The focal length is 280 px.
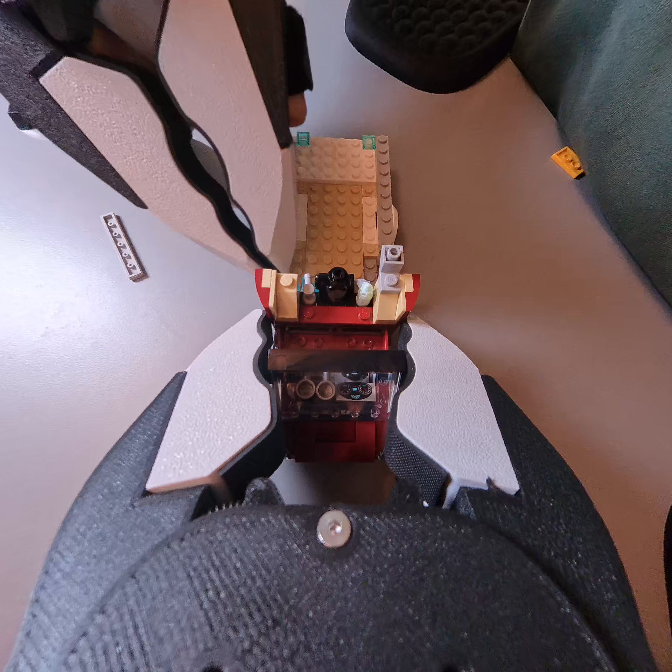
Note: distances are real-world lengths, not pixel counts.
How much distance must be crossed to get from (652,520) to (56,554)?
0.245 meters

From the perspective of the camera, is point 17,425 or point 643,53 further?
point 643,53

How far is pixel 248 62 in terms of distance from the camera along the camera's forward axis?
83mm

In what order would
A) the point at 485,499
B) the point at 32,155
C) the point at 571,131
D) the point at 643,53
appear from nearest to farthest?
the point at 485,499, the point at 643,53, the point at 32,155, the point at 571,131

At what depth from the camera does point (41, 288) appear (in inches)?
6.26

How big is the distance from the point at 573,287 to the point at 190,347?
0.242 meters

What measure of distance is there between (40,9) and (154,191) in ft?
0.152

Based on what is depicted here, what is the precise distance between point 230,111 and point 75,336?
0.144 meters

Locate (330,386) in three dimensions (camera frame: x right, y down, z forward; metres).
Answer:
(-0.002, 0.021, 0.114)

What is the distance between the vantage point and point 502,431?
7.2 centimetres

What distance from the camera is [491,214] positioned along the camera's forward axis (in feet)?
0.650

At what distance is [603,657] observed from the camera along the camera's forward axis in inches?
1.49

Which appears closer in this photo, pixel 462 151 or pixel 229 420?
pixel 229 420

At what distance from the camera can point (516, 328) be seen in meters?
0.175

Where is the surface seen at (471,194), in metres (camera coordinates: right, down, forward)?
(0.097, -0.101, 0.202)

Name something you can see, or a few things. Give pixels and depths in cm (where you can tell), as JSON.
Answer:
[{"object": "small yellow brick", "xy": [568, 161], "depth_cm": 21.4}, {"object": "dark red cab", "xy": [333, 343]}, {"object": "dark green cushion", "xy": [618, 109], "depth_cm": 17.7}, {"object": "table", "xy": [491, 291], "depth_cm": 18.1}, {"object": "tan studded bed", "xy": [336, 218], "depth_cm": 16.5}]

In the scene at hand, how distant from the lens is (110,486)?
0.059 m

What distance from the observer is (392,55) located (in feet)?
0.724
